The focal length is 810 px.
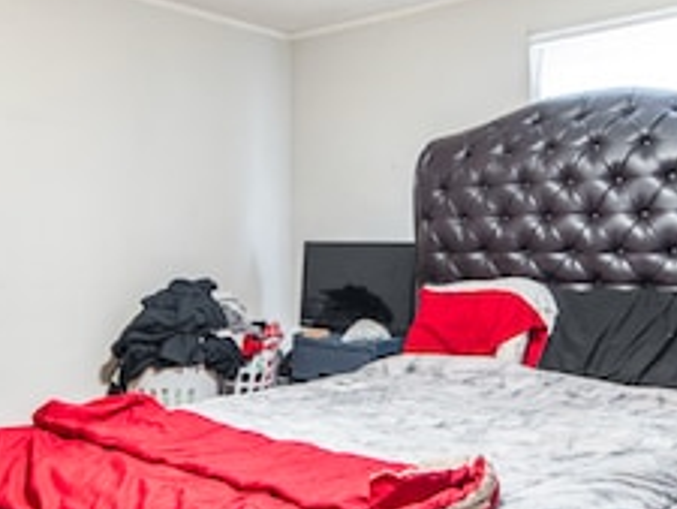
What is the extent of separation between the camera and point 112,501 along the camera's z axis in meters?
1.58

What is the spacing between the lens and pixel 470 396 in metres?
2.64

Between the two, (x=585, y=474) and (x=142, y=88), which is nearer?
(x=585, y=474)

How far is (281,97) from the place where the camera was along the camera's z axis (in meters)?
4.70

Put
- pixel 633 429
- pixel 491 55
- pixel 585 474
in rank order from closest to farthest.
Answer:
1. pixel 585 474
2. pixel 633 429
3. pixel 491 55

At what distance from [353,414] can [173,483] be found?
84 centimetres

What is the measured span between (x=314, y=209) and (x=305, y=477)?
9.96 ft

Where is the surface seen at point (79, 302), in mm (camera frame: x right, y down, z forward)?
(-1191, 215, 3801)

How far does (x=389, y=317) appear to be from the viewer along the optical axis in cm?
391

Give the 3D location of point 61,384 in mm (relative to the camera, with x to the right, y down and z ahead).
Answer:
(-1251, 580, 3750)

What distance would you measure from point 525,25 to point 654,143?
1019mm

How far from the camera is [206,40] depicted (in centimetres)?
430

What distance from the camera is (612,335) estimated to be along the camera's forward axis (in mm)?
2796

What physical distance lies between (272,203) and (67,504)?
3160mm

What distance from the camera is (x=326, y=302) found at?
415cm

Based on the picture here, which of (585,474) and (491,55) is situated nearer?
(585,474)

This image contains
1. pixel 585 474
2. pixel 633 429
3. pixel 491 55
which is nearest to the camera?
pixel 585 474

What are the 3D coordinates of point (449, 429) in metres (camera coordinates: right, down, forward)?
(0.31, 0.48, 2.26)

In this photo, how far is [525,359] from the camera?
293cm

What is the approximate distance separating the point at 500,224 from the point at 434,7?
1312 millimetres

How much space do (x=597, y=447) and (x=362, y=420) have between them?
2.20ft

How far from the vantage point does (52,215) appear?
3.70 metres
